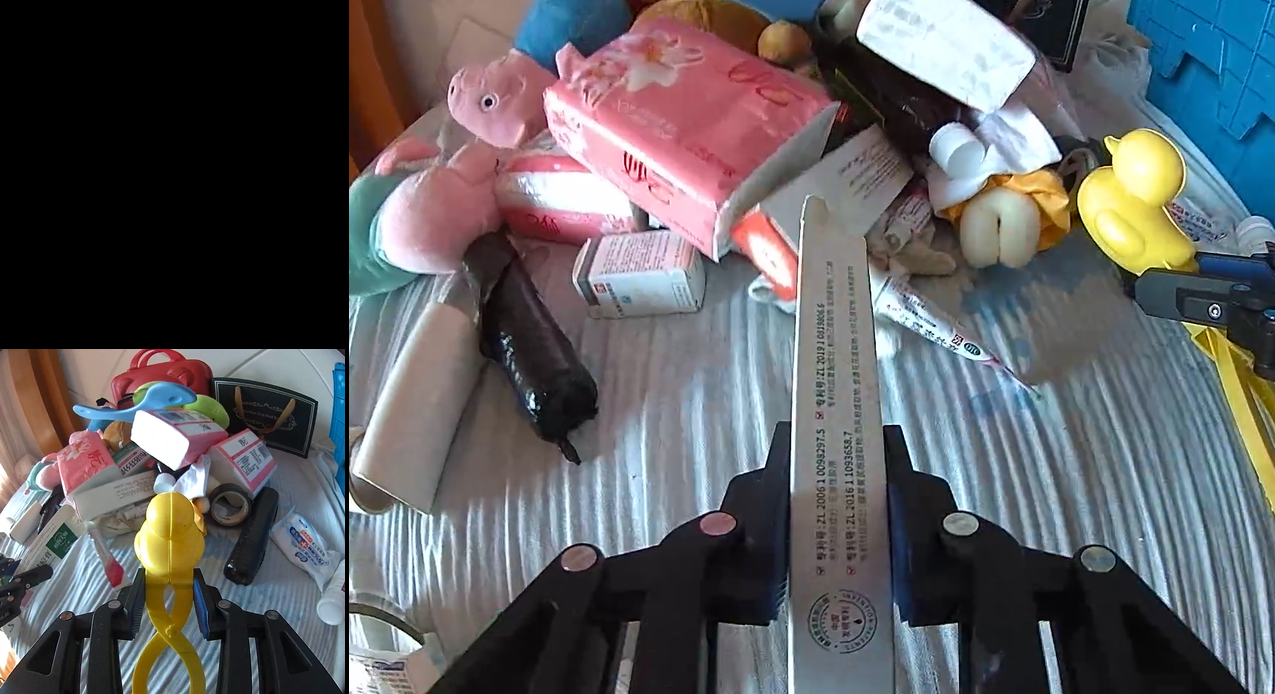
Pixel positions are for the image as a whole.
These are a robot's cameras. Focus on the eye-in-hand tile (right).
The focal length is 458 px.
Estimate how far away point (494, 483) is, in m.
0.154
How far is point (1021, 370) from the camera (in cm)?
20.1
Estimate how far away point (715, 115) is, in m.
0.172
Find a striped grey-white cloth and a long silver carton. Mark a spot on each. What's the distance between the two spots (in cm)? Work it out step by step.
Striped grey-white cloth: at (704, 413), depth ≈ 18.4 cm
Long silver carton: at (841, 413), depth ≈ 9.9 cm
Difference in the image plane ≈ 5.9 cm
Depth difference = 18.4 − 9.9 = 8.5 cm
Total distance = √(difference in the image plane² + depth difference²) = √(5.9² + 8.5²) = 10.3 cm
